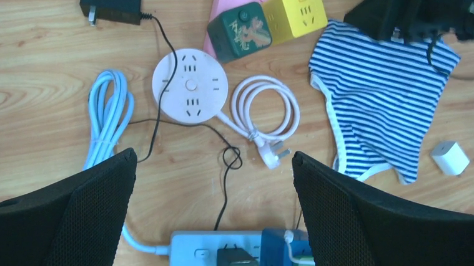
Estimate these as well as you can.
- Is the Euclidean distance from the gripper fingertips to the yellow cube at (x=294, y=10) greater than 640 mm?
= no
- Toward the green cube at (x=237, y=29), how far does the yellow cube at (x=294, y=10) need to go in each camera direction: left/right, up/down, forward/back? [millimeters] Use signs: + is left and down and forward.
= 72, 32, -22
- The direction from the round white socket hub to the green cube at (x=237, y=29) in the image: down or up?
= up
